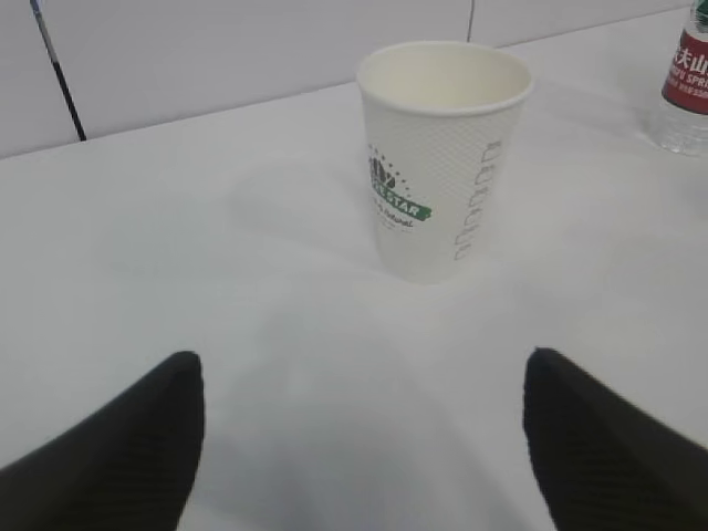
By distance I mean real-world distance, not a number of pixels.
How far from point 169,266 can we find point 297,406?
0.137 m

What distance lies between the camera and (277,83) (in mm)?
559

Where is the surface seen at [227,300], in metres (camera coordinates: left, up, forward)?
(0.080, -0.031, 0.334)

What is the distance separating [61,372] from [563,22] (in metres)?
0.698

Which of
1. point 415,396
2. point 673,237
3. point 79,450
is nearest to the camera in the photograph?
point 79,450

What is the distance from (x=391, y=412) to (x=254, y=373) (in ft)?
0.247

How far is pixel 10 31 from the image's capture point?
0.420m

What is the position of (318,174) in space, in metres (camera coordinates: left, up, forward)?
(0.034, 0.065, 0.463)

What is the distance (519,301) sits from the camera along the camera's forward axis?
34.7cm

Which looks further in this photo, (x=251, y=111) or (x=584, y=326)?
(x=251, y=111)

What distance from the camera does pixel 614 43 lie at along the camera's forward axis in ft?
2.335

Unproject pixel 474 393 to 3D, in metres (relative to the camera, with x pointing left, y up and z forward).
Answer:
(-0.062, -0.077, 0.292)

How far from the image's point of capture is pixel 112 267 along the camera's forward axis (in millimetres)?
347

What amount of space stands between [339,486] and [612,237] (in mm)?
275

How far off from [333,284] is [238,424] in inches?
4.54

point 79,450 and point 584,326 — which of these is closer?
point 79,450

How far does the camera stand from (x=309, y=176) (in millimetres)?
458

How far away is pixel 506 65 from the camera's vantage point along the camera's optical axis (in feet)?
0.979

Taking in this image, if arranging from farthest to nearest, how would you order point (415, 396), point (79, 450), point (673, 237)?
point (673, 237) > point (415, 396) > point (79, 450)

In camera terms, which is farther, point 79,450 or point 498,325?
point 498,325

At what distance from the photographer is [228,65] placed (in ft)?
1.720

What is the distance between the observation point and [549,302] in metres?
0.346

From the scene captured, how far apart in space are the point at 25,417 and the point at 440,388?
8.06 inches
